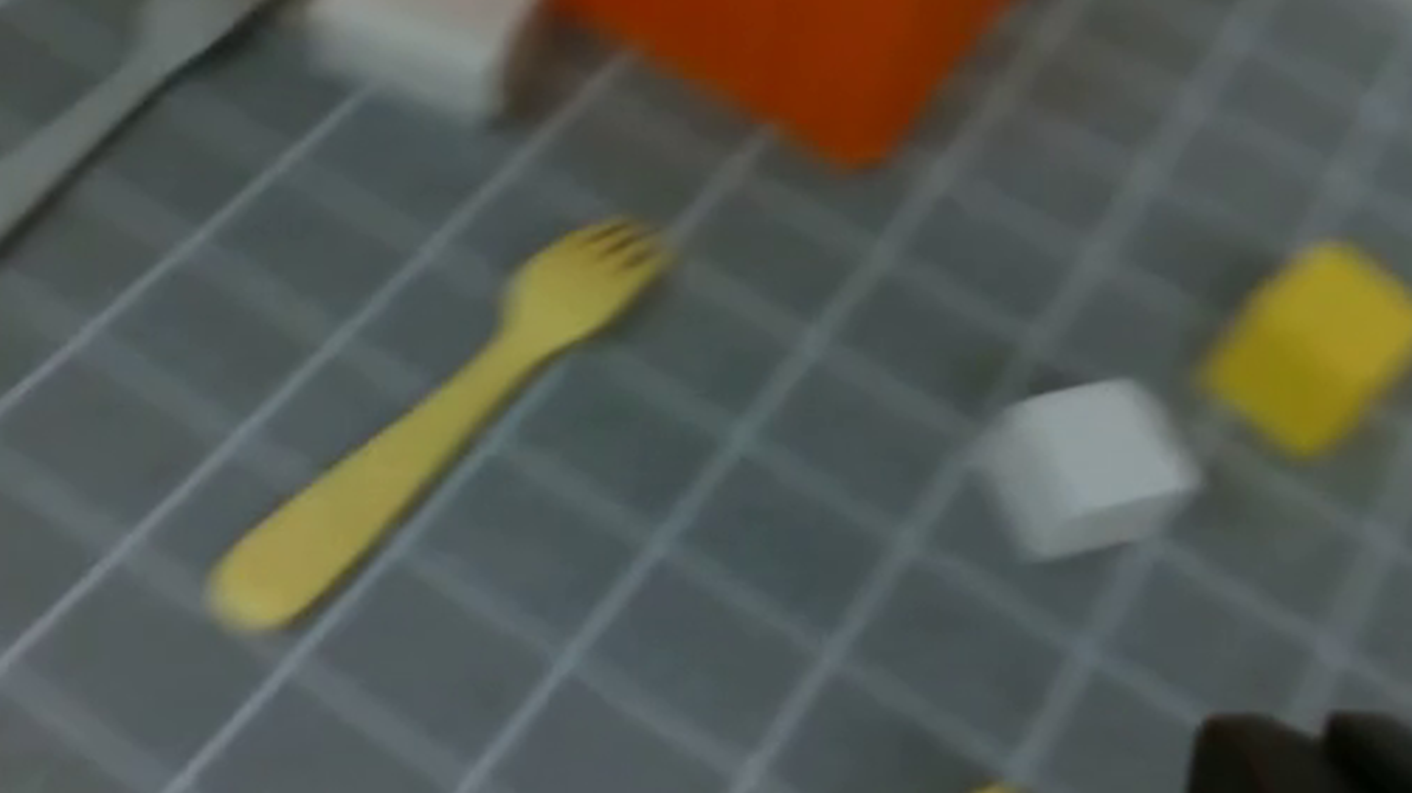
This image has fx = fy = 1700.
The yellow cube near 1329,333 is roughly 4.2 cm across.
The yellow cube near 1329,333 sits 46.8 cm from the camera.
